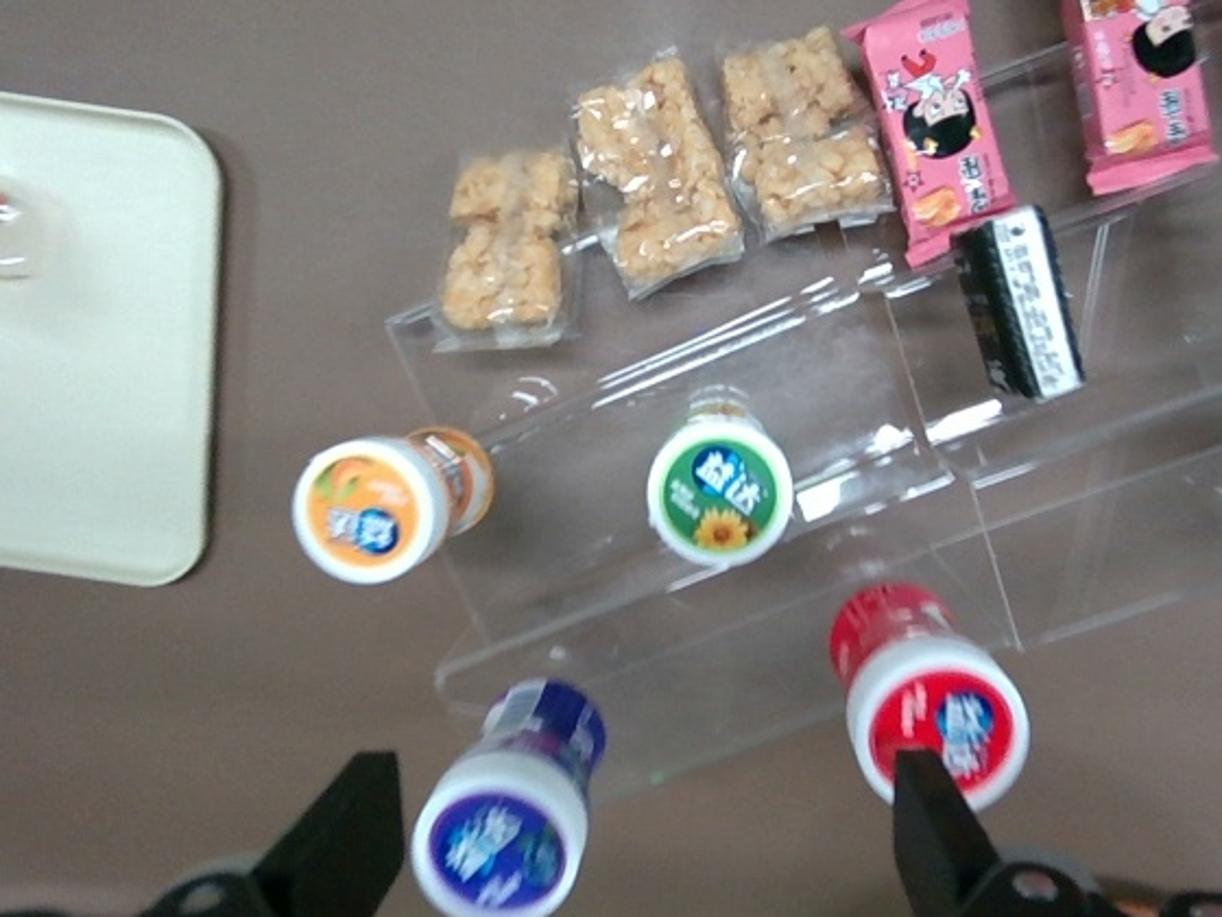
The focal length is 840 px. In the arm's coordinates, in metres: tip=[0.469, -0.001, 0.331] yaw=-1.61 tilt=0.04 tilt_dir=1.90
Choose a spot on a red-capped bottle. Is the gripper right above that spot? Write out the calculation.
Red-capped bottle: pixel (935, 697)
Going straight down, the gripper lands at: (702, 546)
Offset right in the image ≈ 0.074 m
Offset up in the image ≈ -0.034 m
Image right, in the arm's axes = (cos(yaw), sin(yaw)) = (cos(-1.61), sin(-1.61)) = (-0.039, -0.999)
Image up, in the arm's axes = (-sin(yaw), cos(yaw)) = (0.999, -0.039)
Move = offset right * image right + offset up * image up = 0.074 * (-0.039, -0.999) + (-0.034) * (0.999, -0.039) = (-0.037, -0.073) m
New position = tip + move = (0.469, -0.001) + (-0.037, -0.073) = (0.432, -0.074) m
Distance to move = sqrt((-0.037)^2 + (-0.073)^2) = 0.082 m
Lined up (within 0.02 m)? 0.082 >= 0.02, so no
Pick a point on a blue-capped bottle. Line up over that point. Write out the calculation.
Blue-capped bottle: pixel (507, 828)
Going straight down, the gripper lands at: (702, 546)
Offset right in the image ≈ -0.060 m
Offset up in the image ≈ -0.075 m
Image right, in the arm's axes = (cos(yaw), sin(yaw)) = (cos(-1.61), sin(-1.61)) = (-0.039, -0.999)
Image up, in the arm's axes = (-sin(yaw), cos(yaw)) = (0.999, -0.039)
Move = offset right * image right + offset up * image up = -0.060 * (-0.039, -0.999) + (-0.075) * (0.999, -0.039) = (-0.073, 0.063) m
New position = tip + move = (0.469, -0.001) + (-0.073, 0.063) = (0.396, 0.062) m
Distance to move = sqrt((-0.073)^2 + 0.063^2) = 0.096 m
Already lined up (within 0.02 m)? 0.096 >= 0.02, so no
